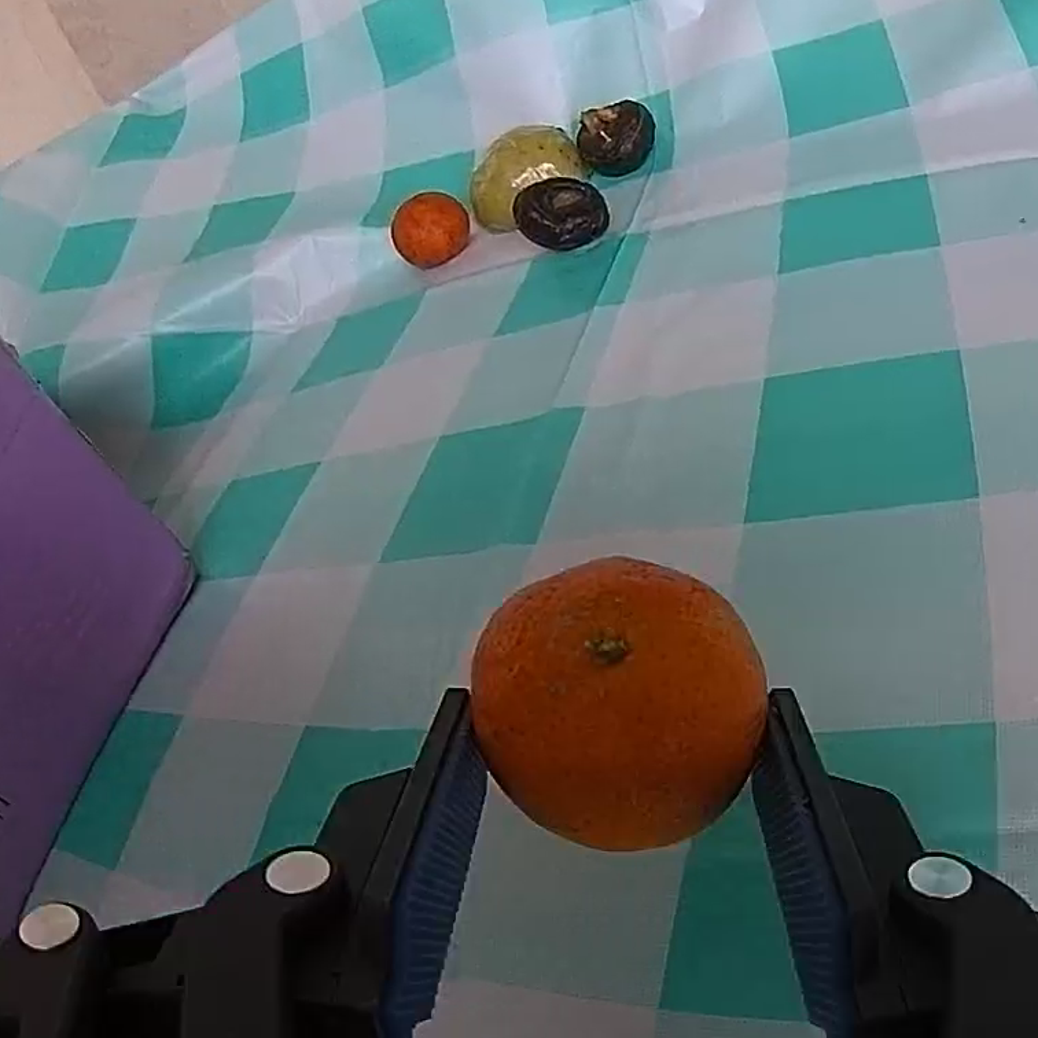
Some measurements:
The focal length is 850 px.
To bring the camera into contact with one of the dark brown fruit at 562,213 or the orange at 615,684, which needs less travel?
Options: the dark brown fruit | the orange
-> the orange
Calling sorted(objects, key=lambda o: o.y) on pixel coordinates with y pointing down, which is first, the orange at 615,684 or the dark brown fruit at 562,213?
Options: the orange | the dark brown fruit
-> the dark brown fruit
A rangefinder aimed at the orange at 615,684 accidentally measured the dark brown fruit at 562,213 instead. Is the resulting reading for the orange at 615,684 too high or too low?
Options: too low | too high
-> too high
